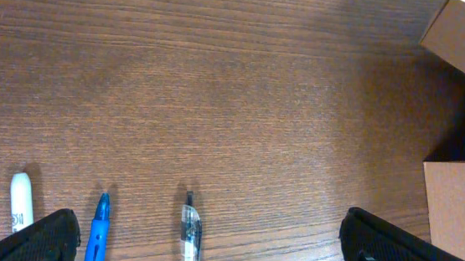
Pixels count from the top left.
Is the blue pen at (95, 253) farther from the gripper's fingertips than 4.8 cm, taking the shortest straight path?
yes
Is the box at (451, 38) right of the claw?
yes
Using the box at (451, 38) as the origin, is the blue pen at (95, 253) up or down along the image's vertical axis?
down
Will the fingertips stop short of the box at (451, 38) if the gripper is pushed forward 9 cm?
yes
